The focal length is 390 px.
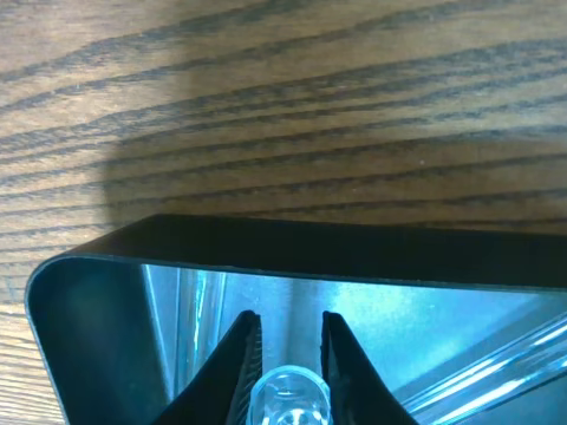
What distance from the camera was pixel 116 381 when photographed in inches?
5.45

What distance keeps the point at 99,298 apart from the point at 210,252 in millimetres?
59

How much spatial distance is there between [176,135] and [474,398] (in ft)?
0.469

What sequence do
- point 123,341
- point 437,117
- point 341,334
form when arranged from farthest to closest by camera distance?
point 123,341 → point 437,117 → point 341,334

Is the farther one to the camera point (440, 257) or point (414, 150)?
point (414, 150)

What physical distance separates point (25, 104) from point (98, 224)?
4.8 cm

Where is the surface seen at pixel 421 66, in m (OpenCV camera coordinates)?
(0.039, -0.041, 0.108)

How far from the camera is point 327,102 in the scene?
4.52 inches

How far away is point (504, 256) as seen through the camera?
0.096 m

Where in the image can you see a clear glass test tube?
(289, 396)

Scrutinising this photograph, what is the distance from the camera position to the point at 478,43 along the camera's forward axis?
10.3 centimetres

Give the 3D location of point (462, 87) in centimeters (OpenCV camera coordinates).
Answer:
(5.1, -3.5, 10.8)

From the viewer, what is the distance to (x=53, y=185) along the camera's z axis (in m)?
0.144

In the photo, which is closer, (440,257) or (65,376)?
(440,257)

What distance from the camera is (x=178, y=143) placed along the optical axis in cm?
12.7

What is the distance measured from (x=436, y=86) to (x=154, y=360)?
14.2 cm

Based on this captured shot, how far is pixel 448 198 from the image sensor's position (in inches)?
4.69

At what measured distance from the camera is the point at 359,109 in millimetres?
114
